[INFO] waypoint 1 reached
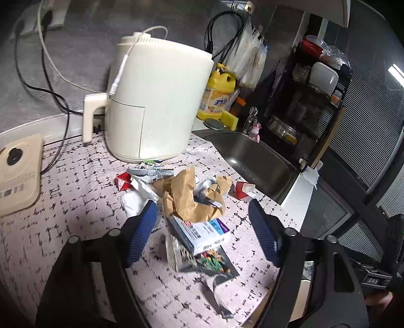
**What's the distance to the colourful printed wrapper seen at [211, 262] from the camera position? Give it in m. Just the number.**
0.185

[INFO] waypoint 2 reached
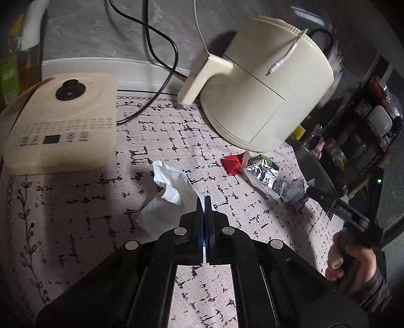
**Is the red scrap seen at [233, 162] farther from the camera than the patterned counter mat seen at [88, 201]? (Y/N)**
Y

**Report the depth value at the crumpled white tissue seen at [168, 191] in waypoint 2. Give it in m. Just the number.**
0.132

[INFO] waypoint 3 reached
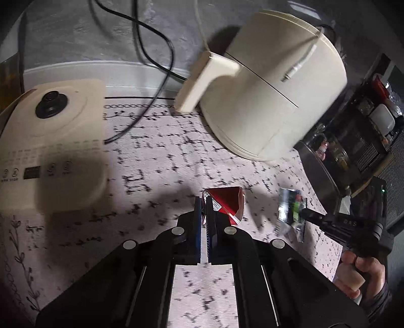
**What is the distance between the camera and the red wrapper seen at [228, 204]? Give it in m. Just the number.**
0.129

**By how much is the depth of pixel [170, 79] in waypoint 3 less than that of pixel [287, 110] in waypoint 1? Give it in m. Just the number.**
0.477

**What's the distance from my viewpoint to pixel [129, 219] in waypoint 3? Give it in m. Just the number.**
0.135

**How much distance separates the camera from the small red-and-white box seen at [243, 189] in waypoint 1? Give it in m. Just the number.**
0.310

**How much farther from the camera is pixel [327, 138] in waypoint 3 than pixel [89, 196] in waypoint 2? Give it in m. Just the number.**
0.430

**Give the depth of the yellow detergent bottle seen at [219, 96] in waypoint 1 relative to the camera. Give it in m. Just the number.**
0.589

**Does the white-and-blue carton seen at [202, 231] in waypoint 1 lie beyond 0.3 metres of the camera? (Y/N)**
N

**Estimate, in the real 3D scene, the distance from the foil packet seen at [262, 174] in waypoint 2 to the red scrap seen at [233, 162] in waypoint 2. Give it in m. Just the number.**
0.054

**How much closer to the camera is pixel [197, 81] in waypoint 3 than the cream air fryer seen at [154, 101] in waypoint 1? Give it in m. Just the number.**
0.037

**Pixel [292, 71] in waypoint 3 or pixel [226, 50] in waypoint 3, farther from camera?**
pixel [226, 50] in waypoint 3

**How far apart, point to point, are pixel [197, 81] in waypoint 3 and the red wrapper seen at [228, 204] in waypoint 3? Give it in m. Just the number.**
0.176

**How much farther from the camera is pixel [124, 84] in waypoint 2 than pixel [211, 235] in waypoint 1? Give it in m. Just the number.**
0.081

